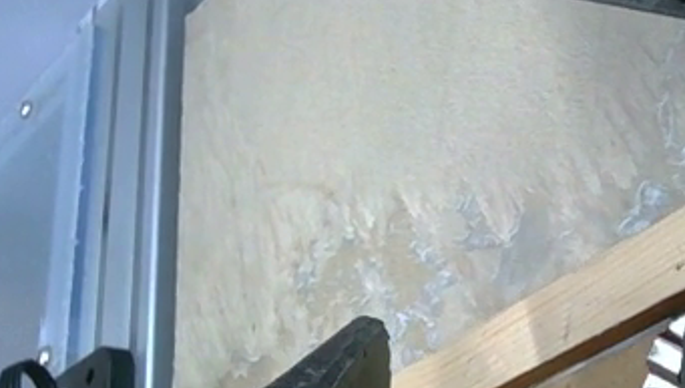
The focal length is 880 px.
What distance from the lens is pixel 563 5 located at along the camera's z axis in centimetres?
21.5

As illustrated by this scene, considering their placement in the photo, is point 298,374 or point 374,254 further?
point 374,254

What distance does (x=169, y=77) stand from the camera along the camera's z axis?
397 mm

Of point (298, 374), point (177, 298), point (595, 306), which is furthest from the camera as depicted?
point (177, 298)

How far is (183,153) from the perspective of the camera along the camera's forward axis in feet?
1.203

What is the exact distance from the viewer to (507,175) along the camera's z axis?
213 millimetres

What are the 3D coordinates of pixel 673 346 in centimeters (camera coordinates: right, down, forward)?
(6.0, 2.8, 14.9)

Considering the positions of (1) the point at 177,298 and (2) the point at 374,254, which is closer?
(2) the point at 374,254

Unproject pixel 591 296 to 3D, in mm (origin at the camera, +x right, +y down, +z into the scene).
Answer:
(48, 20, 164)

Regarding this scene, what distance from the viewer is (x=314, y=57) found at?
30.6 centimetres

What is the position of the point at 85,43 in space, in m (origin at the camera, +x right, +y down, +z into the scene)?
(-0.122, -0.073, 0.472)

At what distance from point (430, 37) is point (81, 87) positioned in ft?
0.820

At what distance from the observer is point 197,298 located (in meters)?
0.327

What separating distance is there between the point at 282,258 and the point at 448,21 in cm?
9.2

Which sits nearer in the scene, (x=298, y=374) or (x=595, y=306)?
(x=298, y=374)

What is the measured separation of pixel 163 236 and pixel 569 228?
20.3 cm

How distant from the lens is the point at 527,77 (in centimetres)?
21.8

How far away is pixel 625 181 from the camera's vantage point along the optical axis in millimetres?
183

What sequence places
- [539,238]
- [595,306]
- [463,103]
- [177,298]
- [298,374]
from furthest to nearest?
[177,298], [463,103], [539,238], [595,306], [298,374]

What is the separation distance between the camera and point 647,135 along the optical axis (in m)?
0.181

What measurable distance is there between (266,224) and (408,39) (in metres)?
0.081

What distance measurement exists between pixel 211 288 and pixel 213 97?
0.080 m
